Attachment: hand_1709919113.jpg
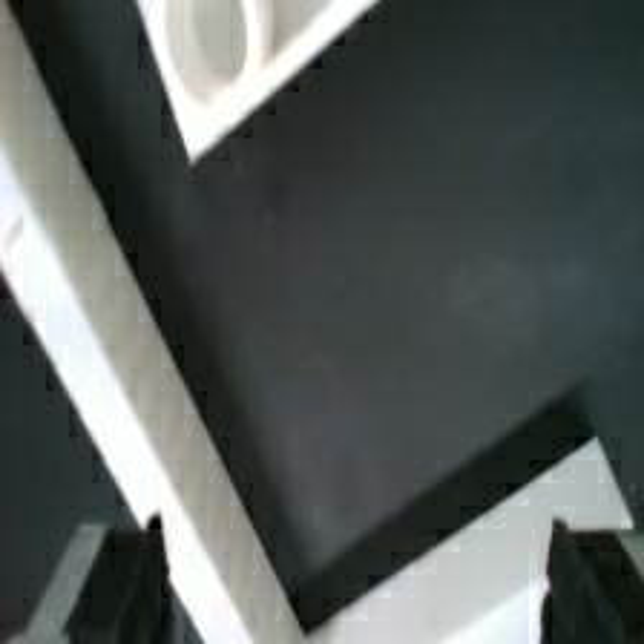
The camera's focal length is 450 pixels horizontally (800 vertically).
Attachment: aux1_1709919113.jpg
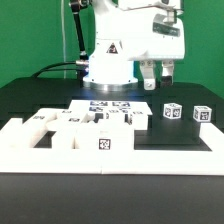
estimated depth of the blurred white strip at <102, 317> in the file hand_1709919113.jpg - 175 mm
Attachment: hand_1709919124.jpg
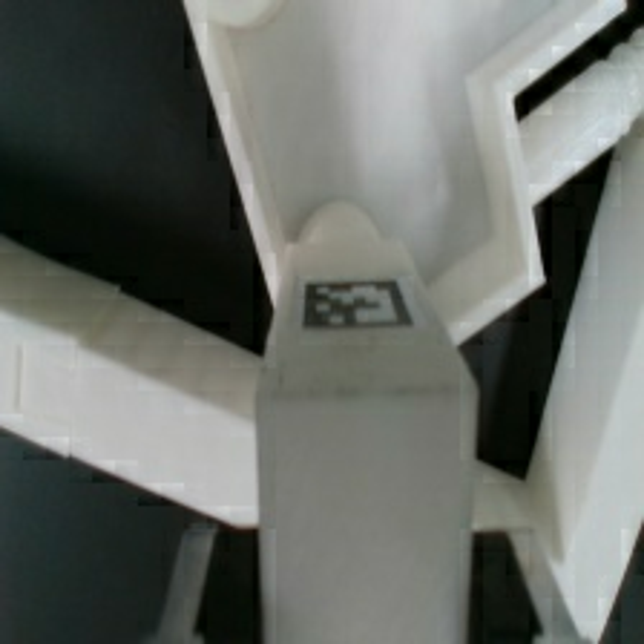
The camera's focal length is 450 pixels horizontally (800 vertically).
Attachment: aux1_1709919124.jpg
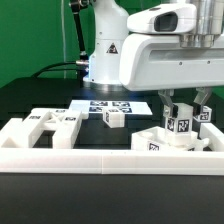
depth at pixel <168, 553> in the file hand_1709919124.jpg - 175 mm
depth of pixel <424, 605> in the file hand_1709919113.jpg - 214 mm
